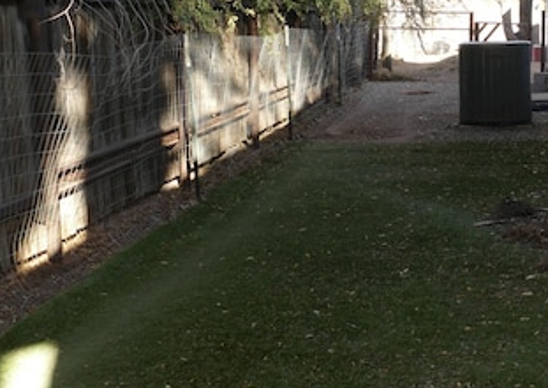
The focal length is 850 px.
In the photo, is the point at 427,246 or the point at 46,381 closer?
the point at 46,381

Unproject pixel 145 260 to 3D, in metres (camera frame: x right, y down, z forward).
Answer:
(-0.90, 0.46, 6.02)

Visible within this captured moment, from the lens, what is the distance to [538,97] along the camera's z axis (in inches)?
534

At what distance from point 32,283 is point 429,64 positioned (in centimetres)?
2558

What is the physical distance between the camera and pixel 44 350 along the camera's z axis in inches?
173

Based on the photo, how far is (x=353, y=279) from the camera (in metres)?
5.32

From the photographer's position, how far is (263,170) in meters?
9.45

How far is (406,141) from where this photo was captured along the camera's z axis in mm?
11018

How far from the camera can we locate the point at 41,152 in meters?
5.61

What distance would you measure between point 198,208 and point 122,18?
182cm

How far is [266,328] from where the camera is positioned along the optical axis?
4.54 metres

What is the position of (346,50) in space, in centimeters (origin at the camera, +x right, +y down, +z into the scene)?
(165, -327, 1910)

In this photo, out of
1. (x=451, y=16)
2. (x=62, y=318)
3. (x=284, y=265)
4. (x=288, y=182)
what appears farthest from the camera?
(x=451, y=16)

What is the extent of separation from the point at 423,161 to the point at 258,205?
258 cm

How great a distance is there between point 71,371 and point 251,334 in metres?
0.92

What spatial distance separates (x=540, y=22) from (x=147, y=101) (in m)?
17.3

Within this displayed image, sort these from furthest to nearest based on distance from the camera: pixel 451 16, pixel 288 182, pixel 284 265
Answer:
pixel 451 16, pixel 288 182, pixel 284 265

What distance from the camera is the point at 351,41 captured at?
19868 mm

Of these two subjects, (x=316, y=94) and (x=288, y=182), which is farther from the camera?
(x=316, y=94)

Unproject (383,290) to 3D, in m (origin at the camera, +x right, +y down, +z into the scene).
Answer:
(0.65, 0.57, 5.07)

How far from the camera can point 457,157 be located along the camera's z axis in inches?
375

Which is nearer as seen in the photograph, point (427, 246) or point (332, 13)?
point (427, 246)

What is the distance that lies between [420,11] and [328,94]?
52.4 ft
